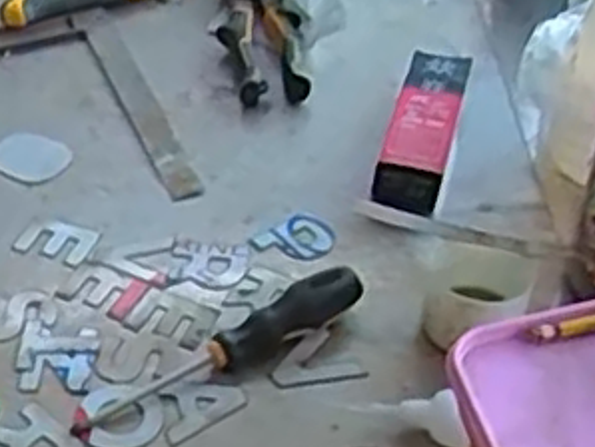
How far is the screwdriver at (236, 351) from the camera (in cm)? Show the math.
Edge pixels: (80, 437), (359, 276)
Real span across the line of sight ≈ 19.9 cm
Span in pixels = √((359 - 80)² + (437 - 276)²) = 322 px
Focal length ≈ 1150 px
Depth = focal length × real span / span in pixels = 1150 × 19.9 / 322 = 71.1 cm
